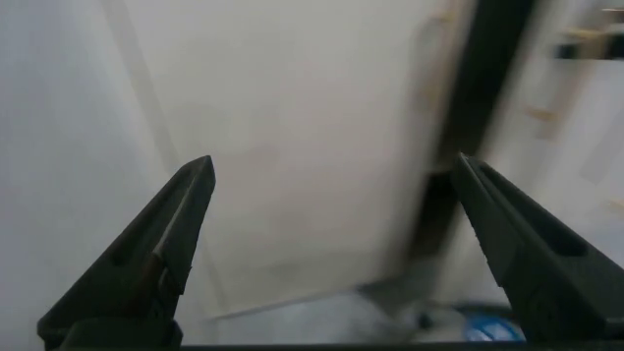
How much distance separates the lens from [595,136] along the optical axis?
0.57 metres

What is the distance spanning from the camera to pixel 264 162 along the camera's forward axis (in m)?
0.45

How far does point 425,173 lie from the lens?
0.58 metres

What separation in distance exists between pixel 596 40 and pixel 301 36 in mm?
397

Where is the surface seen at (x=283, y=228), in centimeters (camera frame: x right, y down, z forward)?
(-5.1, 9.3, 56.1)

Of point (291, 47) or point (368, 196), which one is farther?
point (368, 196)

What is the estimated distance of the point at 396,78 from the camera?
43.0cm

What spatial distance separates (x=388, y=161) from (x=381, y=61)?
0.18m

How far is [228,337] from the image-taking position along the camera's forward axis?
73.0 cm

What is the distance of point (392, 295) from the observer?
0.82 m

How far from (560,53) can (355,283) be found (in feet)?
1.93

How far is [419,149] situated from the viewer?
0.53 meters

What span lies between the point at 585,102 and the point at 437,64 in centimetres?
26.6

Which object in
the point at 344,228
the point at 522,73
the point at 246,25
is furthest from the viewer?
the point at 344,228

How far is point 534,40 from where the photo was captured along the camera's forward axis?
1.328 ft

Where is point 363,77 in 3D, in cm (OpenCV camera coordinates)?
(6.5, -12.5, 41.0)

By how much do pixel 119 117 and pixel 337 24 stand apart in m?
0.26

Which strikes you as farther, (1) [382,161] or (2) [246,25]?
(1) [382,161]

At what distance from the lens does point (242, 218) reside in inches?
20.24

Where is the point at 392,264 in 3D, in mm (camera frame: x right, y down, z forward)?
(189, 211, 752)

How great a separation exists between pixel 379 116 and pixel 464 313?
0.38 metres

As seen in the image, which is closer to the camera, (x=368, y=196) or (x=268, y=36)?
(x=268, y=36)

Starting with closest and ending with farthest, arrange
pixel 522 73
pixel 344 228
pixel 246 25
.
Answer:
pixel 246 25 → pixel 522 73 → pixel 344 228
